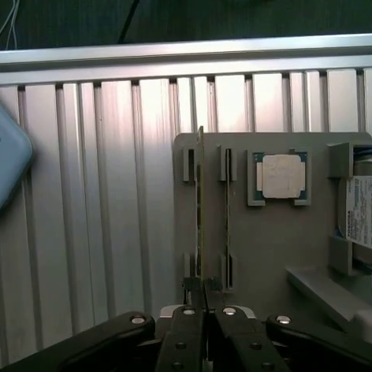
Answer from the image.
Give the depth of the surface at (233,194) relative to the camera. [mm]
Depth: 322mm.
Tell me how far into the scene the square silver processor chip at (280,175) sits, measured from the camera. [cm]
I'd estimate 31cm.
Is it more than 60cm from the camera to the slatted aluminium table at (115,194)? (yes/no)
no
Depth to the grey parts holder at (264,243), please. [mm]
Roughly 323mm.
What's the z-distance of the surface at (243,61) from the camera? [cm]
Looks like 33cm.
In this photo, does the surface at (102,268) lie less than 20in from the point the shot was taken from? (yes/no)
yes
